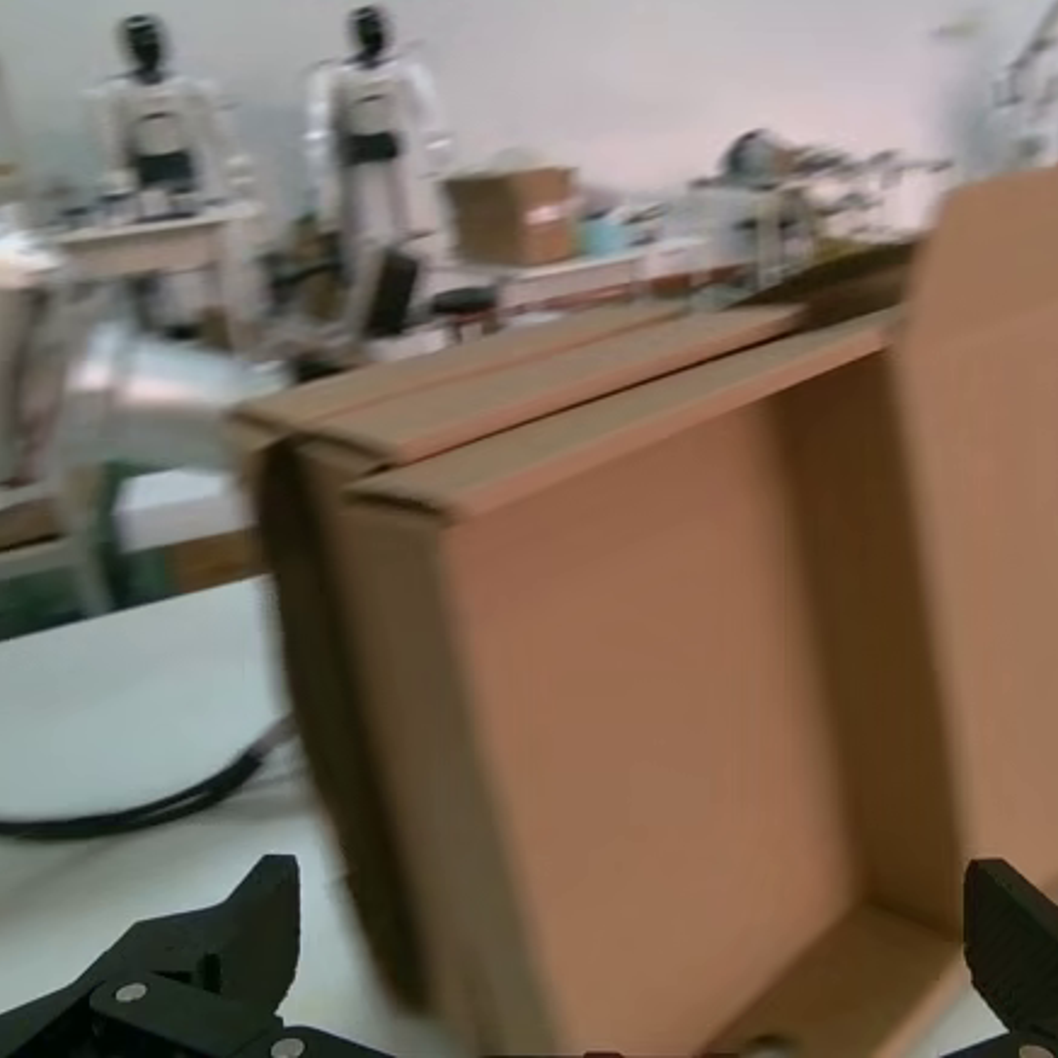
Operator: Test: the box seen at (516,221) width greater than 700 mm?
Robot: No.
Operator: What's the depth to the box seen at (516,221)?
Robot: Roughly 2.887 m.
